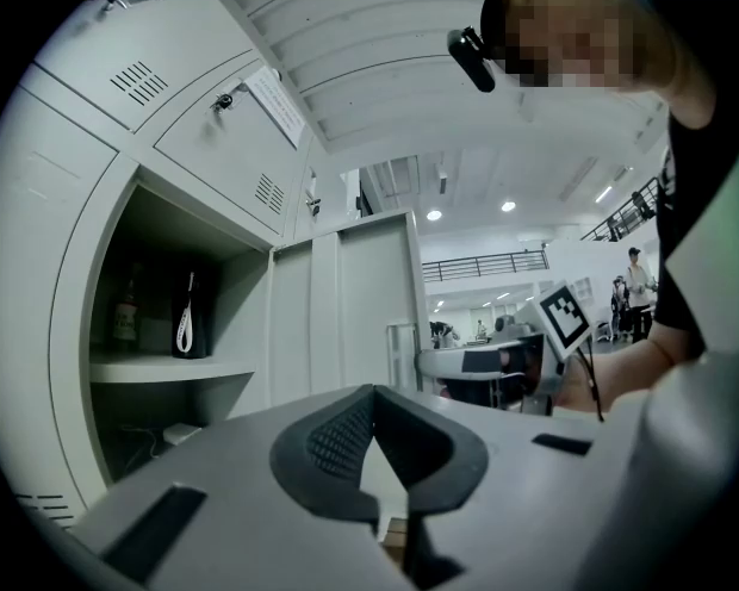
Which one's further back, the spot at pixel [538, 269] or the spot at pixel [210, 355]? spot at pixel [538, 269]
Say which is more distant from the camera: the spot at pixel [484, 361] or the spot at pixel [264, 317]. spot at pixel [264, 317]
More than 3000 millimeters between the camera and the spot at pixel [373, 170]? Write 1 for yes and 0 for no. 1
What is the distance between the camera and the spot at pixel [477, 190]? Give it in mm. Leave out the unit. 4139
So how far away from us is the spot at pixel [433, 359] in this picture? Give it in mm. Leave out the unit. 162
